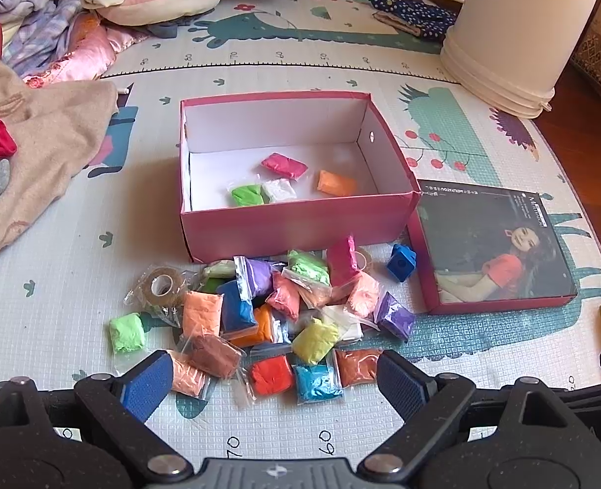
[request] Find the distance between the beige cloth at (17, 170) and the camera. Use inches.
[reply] 16.4
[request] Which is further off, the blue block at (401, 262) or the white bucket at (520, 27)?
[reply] white bucket
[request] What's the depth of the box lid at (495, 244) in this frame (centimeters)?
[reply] 49.6
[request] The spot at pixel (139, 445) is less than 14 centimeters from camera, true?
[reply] yes
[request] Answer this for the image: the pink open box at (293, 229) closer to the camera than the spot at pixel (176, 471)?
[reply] no
